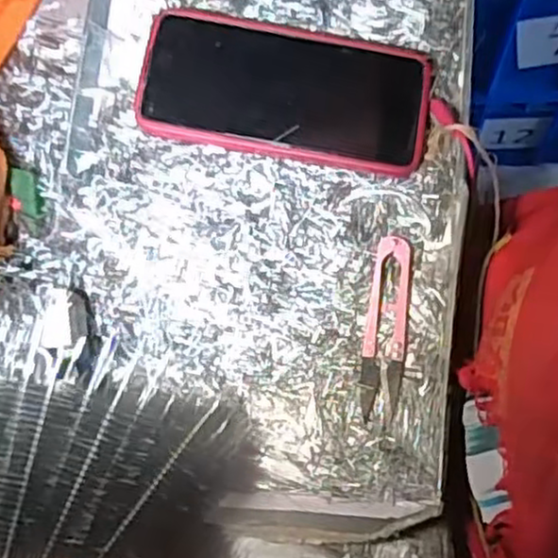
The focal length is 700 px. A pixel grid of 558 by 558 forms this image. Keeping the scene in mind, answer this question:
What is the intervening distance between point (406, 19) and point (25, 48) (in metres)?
0.229

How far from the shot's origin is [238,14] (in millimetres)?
444

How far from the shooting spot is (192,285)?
0.393 meters

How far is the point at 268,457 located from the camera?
0.376m

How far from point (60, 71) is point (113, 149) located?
0.248ft

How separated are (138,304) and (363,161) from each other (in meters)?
0.146

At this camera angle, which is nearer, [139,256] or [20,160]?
[139,256]

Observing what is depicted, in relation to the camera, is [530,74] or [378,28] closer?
[378,28]

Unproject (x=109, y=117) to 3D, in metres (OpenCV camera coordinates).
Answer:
(-0.092, -0.089, 0.424)

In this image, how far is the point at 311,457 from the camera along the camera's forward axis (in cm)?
37.3

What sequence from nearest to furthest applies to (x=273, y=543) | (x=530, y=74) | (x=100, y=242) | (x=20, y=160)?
1. (x=273, y=543)
2. (x=100, y=242)
3. (x=20, y=160)
4. (x=530, y=74)

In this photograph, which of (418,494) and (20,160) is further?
(20,160)

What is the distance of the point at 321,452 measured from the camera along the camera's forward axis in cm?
37.3

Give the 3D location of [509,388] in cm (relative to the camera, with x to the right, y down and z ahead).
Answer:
(11.1, 5.3, 32.4)

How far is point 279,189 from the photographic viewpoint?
0.408 metres

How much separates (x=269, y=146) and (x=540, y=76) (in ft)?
1.918

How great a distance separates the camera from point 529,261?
360mm

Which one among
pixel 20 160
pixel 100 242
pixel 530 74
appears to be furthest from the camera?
pixel 530 74

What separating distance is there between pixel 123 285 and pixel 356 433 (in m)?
0.145

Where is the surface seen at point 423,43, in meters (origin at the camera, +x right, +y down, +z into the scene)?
(0.090, -0.143, 0.435)

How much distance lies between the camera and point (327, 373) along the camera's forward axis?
0.383 meters

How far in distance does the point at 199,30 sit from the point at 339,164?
11.3 centimetres

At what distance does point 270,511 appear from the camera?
35.3 cm
